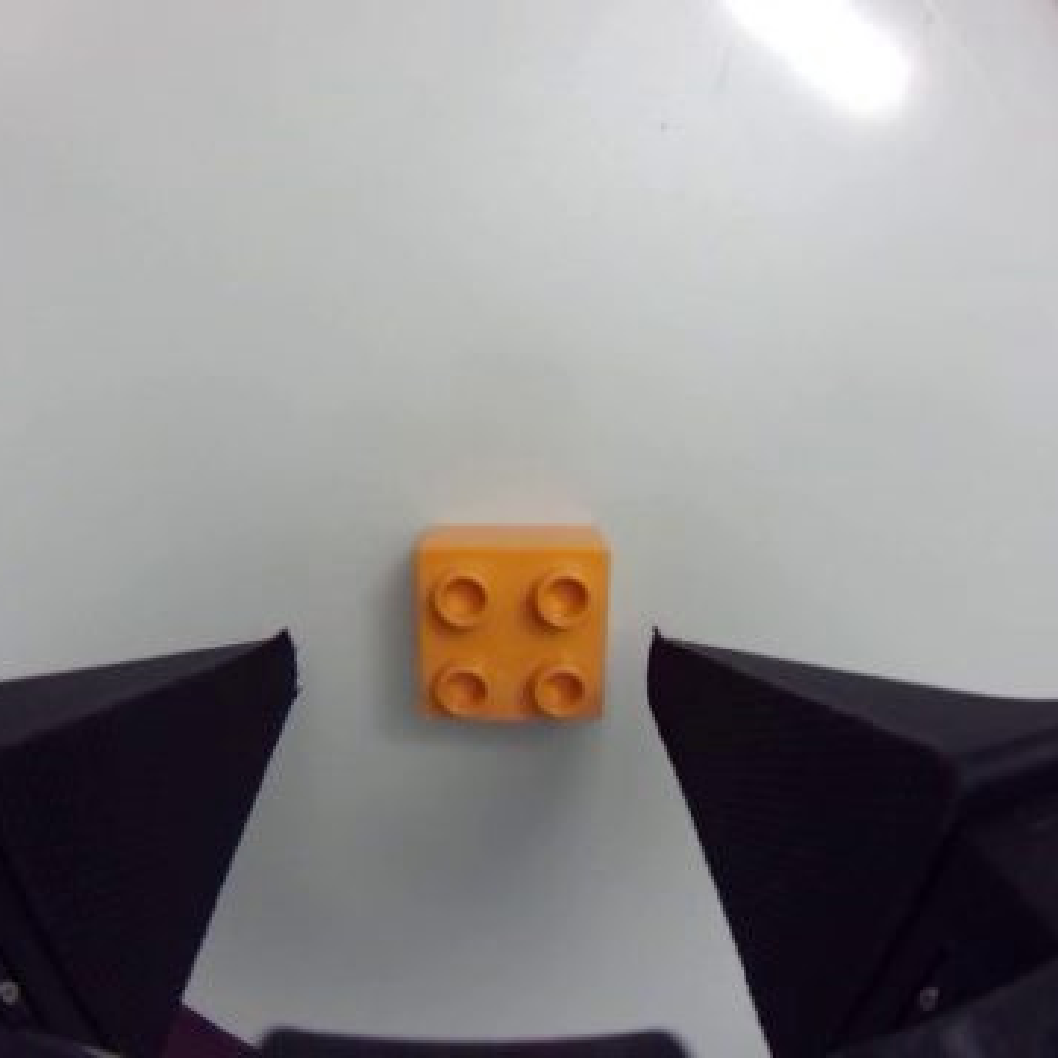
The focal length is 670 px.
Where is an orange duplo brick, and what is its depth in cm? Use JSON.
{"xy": [515, 624], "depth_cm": 10.7}
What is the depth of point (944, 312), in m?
0.115
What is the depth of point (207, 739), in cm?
8.4
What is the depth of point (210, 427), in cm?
12.7
